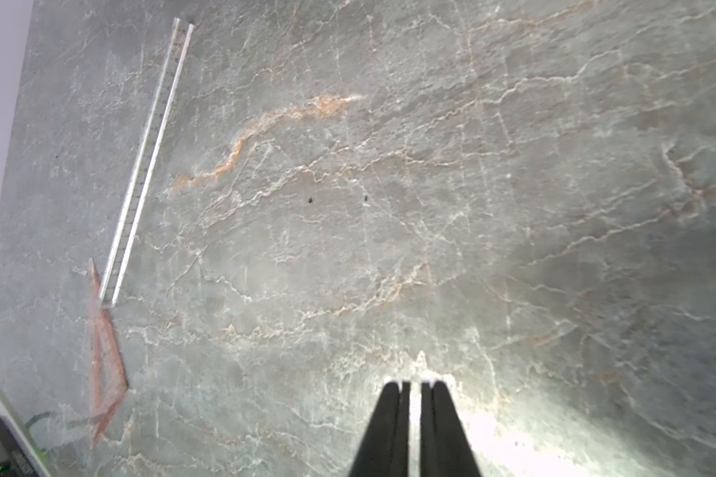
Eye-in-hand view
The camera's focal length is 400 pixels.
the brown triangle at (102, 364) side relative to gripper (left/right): Left
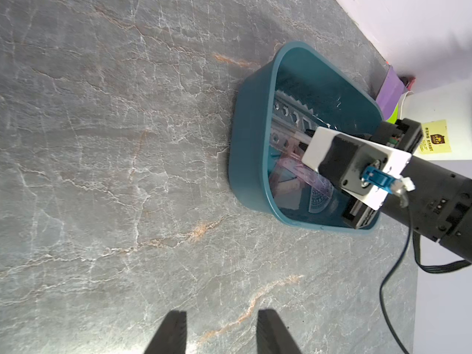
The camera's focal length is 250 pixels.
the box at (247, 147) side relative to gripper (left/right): Right
